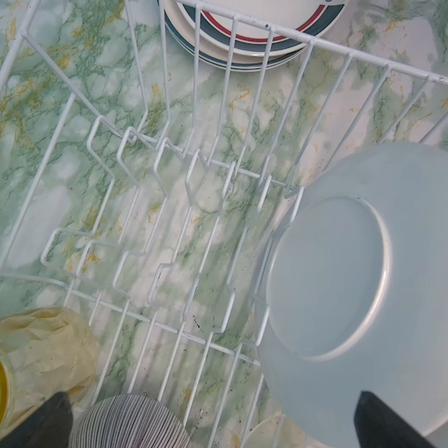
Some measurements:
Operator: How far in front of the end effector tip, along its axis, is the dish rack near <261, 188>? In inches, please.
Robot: about 8.6 inches
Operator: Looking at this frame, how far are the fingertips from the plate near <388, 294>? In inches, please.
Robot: about 4.0 inches
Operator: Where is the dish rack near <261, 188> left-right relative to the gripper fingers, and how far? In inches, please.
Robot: right by 2.1 inches
